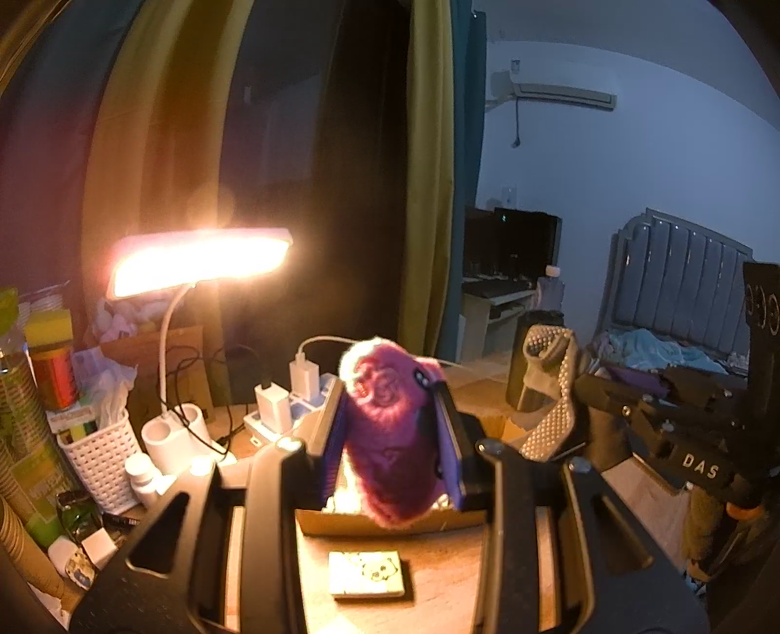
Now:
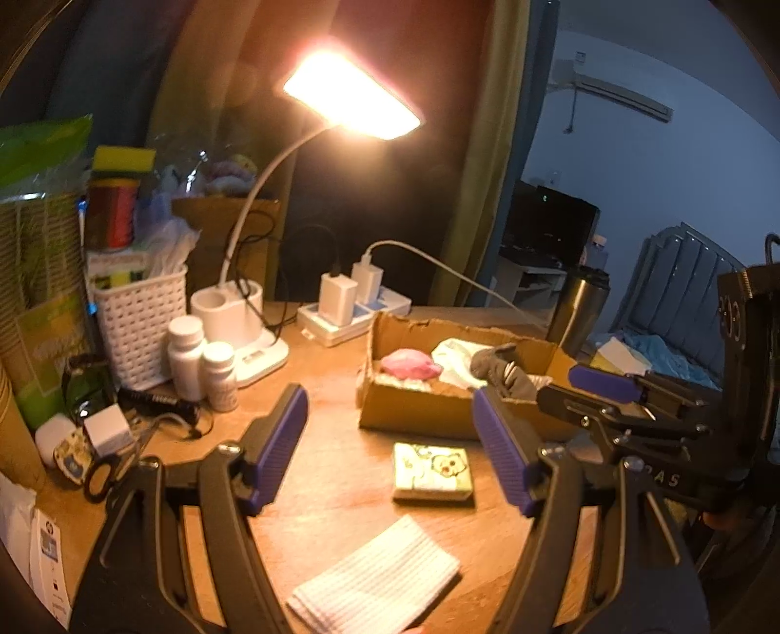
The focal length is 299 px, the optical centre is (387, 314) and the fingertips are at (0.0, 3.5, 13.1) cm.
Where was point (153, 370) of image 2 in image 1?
[126, 496]
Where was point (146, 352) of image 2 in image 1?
[115, 484]
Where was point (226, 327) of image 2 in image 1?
[176, 453]
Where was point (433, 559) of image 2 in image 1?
out of view
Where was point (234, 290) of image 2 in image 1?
[176, 419]
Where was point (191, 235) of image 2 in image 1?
[125, 380]
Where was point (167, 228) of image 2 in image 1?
[103, 380]
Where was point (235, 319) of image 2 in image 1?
[183, 445]
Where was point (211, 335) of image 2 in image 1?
[165, 464]
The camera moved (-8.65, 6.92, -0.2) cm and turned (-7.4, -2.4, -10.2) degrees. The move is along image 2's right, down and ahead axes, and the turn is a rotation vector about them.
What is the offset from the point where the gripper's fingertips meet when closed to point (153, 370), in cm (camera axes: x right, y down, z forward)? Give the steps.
In image 1: (126, 496)
Lens distortion: too large to triangulate
Depth ~ 22.4 cm
Right of the camera ~ -23.1 cm
Down from the camera ~ 5.5 cm
Offset = (right, down, depth) - fingertips = (-23.1, 5.5, 22.4) - (0.0, 3.5, 13.1) = (-23.1, 2.0, 9.3) cm
Between the fingers? no
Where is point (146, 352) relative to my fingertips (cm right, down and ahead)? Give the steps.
In image 1: (115, 484)
Lens distortion: too large to triangulate
Depth ~ 21.2 cm
Right of the camera ~ -22.8 cm
Down from the camera ~ 3.5 cm
Offset = (right, down, depth) - fingertips = (-22.8, 3.5, 21.2) - (0.0, 3.5, 13.1) = (-22.8, 0.0, 8.1) cm
Between the fingers? no
